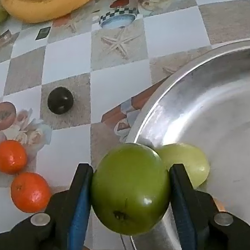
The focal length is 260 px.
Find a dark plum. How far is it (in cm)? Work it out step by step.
Location: (60, 100)
Opposite edges: (50, 111), (70, 91)
Apparent size = √((70 − 50)² + (111 − 91)²) = 28 px
Physical size ≈ 3.0 cm
Depth = focal length × physical size ÷ apparent size = 260 × 3.0 ÷ 28 = 27.9 cm
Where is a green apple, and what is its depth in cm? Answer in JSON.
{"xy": [131, 188], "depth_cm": 10.0}
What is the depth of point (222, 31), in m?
0.255
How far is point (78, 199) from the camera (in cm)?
9.1
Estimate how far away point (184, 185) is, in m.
0.099
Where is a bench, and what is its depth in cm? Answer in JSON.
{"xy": [235, 13], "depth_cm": 26.0}
